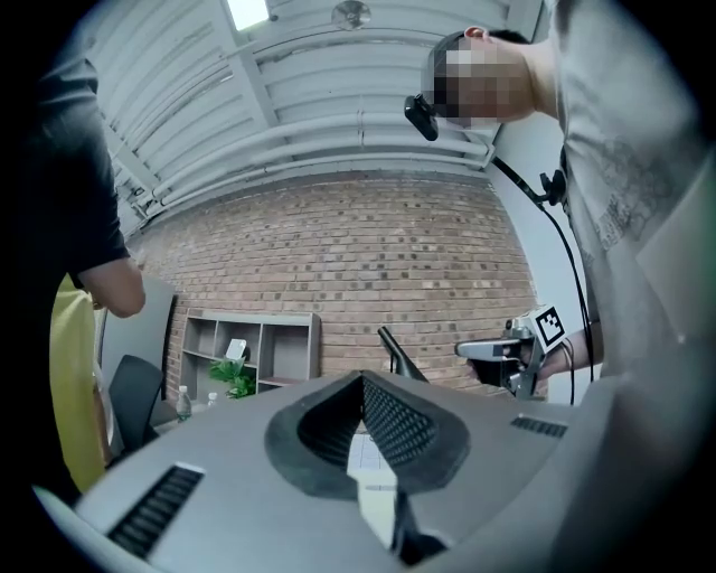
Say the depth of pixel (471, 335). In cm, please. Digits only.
78.8

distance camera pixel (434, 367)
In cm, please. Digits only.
75.4

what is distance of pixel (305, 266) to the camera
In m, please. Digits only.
0.986

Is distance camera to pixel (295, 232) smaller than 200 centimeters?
yes

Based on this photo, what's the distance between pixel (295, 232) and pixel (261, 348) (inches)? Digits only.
30.0

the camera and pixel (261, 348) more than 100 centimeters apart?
no

